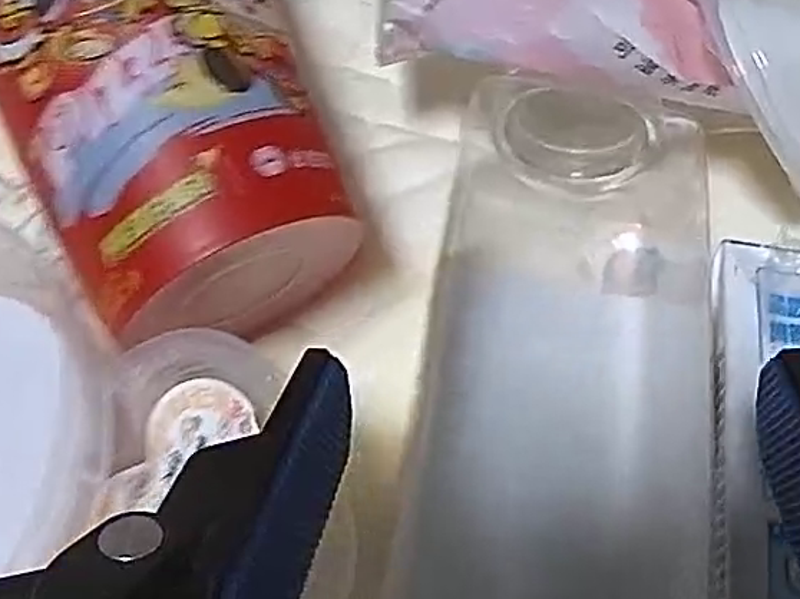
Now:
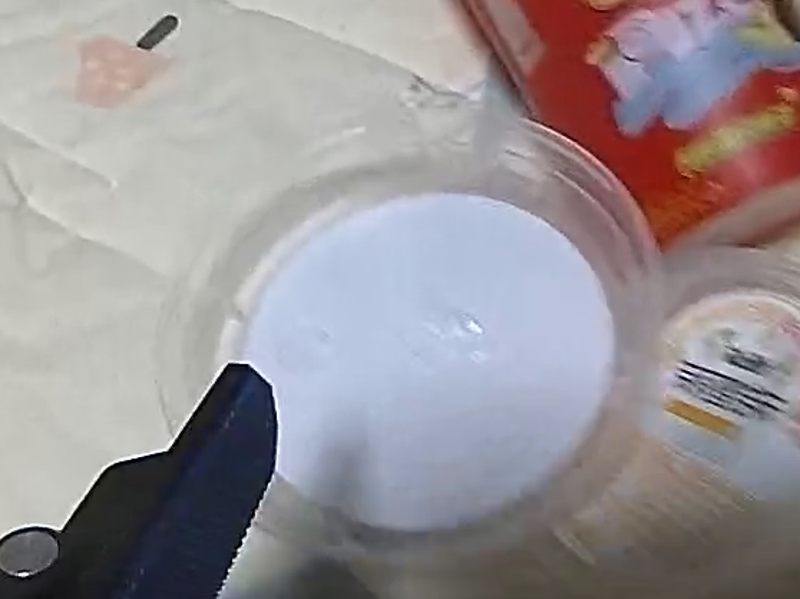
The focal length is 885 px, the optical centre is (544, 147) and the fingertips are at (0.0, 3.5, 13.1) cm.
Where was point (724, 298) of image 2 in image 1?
[186, 385]
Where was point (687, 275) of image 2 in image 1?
[152, 364]
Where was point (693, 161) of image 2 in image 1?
[114, 250]
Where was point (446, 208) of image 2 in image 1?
out of view
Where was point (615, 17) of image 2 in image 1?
[44, 106]
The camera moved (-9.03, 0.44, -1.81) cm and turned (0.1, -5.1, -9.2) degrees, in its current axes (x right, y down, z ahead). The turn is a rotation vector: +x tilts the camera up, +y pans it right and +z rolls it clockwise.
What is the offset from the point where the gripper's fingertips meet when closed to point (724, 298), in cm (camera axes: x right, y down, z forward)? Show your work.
Match in image 1: (186, 385)
Lens distortion: large, but it has little effect on this depth
Without the rotation = (186, 385) rotated by (-0.1, 5.1, 9.2) degrees = (242, 327)
Shift in x = 242 - 724 = -482 px
Pixels from centre = 242 - 544 = -302 px
Depth = (focal length · move right - pixels from centre · move ahead) / shift = (885 · (-9.03) - (-302) · (-1.81)) / (-482) = (-7991.55 - 546.62) / (-482) = -8538.17 / (-482) = 17.7 cm
Right of the camera = (x - centre x) · depth / focal length = (724 - 544) · 17.7 / 885 = 3.6 cm
Down from the camera = (y - centre y) · depth / focal length = (298 - 147) · 17.7 / 885 = 3.0 cm
Offset = (right, down, depth) - fingertips = (3.6, 3.0, 17.7) - (0.0, 3.5, 13.1) = (3.6, -0.5, 4.6) cm
Between the fingers? no
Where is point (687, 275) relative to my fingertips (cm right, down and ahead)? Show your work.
Match in image 1: (152, 364)
Lens distortion: too large to triangulate
Estimated depth ≈ 16.7 cm
Right of the camera = (x - centre x) · depth / focal length = (687 - 544) · 16.7 / 885 = 2.7 cm
Down from the camera = (y - centre y) · depth / focal length = (275 - 147) · 16.7 / 885 = 2.4 cm
Offset = (right, down, depth) - fingertips = (2.7, 2.4, 16.7) - (0.0, 3.5, 13.1) = (2.7, -1.1, 3.6) cm
Between the fingers? no
